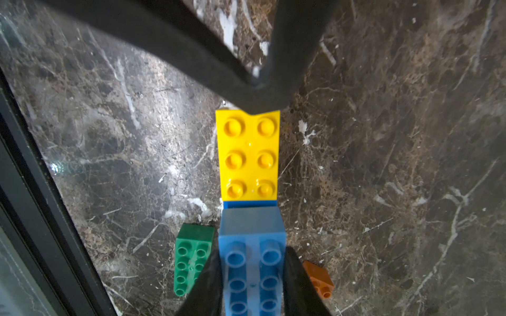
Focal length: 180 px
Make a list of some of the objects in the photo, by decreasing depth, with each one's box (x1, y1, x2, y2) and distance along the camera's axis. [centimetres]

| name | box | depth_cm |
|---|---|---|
| orange toy brick | [303, 260, 335, 299] | 18.6 |
| green toy brick | [174, 223, 215, 296] | 15.9 |
| dark blue toy brick | [223, 200, 278, 209] | 10.2 |
| yellow toy brick | [216, 110, 280, 201] | 9.1 |

